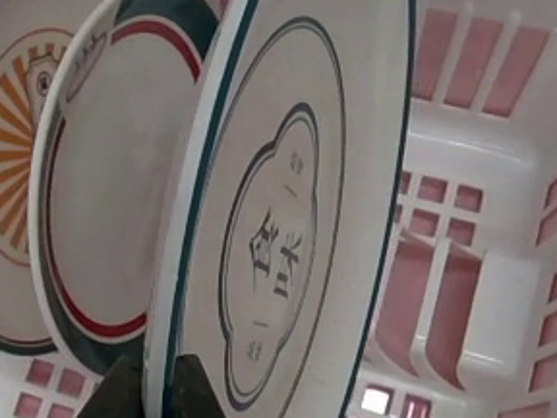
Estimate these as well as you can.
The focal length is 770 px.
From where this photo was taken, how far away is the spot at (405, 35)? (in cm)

approximately 22.7 centimetres

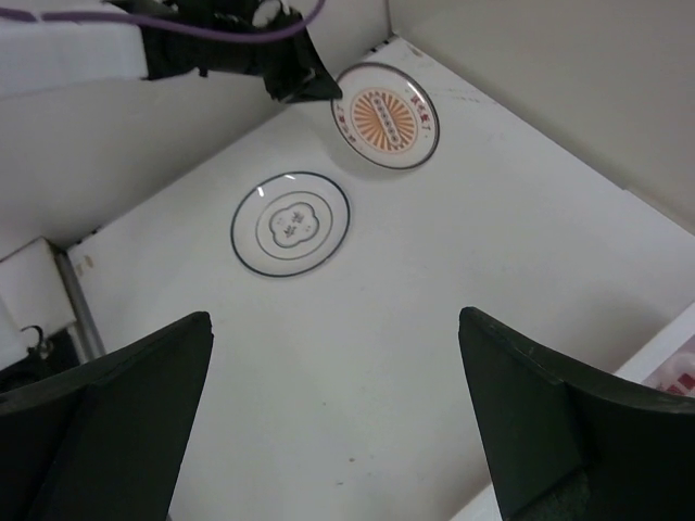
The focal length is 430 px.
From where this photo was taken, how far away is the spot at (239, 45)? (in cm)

approximately 46.1 centimetres

